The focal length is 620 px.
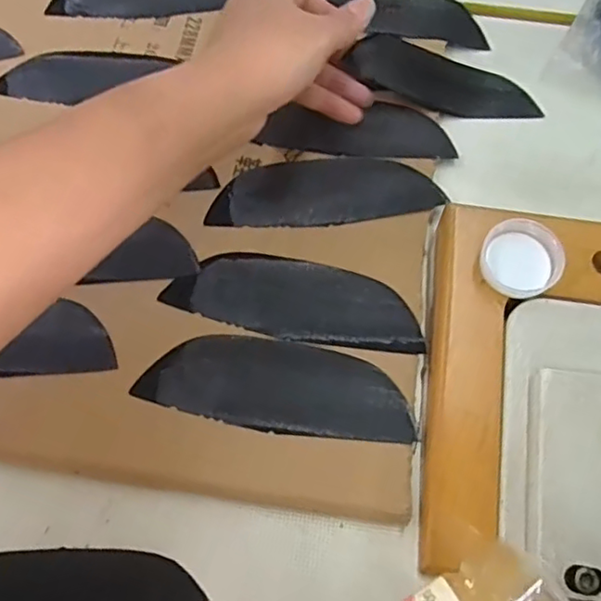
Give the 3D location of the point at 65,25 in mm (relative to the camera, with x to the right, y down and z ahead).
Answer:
(-160, -187, 420)

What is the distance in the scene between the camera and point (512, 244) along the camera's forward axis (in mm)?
326

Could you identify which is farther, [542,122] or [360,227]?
[542,122]

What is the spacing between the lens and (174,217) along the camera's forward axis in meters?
0.350

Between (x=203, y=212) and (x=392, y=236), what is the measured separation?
0.110 metres

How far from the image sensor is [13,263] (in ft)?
0.749

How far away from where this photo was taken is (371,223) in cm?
35.8

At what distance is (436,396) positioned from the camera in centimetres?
30.7

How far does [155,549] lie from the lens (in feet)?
0.928

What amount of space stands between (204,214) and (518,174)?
0.198 m

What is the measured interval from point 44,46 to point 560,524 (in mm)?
417

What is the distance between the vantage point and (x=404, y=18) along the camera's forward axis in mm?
438

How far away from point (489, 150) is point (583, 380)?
0.168 meters

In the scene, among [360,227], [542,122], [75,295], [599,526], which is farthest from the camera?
[542,122]

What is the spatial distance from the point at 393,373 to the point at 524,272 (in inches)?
3.40

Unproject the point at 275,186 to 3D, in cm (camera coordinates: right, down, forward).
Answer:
(-1.5, -6.7, 36.5)

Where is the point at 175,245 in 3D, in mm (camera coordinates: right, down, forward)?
(-68, -30, 337)

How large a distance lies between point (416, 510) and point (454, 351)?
80 millimetres

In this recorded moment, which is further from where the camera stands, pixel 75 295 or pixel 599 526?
pixel 75 295

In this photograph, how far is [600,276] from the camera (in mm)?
326

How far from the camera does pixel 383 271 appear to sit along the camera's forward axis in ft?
1.137

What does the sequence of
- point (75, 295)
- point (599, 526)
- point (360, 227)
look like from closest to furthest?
point (599, 526) < point (75, 295) < point (360, 227)

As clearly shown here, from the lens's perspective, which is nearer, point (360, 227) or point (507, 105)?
point (360, 227)
